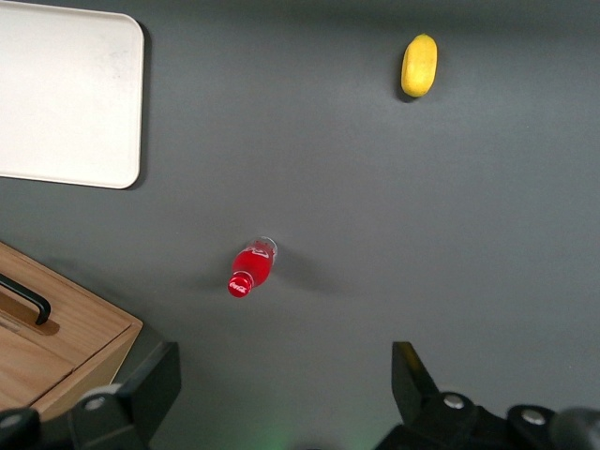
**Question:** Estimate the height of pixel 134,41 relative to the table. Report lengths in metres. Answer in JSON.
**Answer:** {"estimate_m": 0.000}

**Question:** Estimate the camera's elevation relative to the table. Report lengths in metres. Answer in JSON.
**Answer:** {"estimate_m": 0.593}

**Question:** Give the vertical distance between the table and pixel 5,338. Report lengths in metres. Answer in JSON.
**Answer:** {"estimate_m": 0.178}

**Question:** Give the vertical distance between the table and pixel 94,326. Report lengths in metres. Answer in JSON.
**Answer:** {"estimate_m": 0.081}

